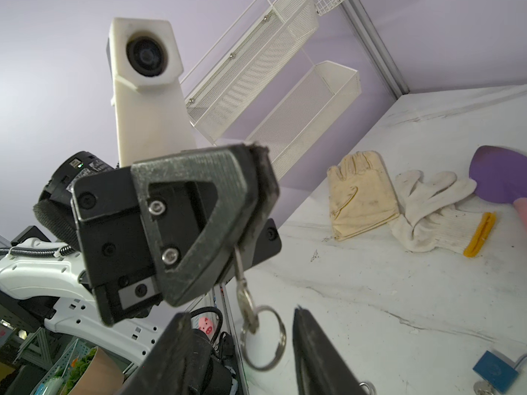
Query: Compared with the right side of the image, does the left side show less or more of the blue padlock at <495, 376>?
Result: less
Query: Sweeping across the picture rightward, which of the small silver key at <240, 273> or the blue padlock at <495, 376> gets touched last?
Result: the blue padlock
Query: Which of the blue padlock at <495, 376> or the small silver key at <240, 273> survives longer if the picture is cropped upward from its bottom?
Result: the small silver key
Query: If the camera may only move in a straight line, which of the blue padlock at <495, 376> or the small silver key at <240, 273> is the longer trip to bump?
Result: the blue padlock
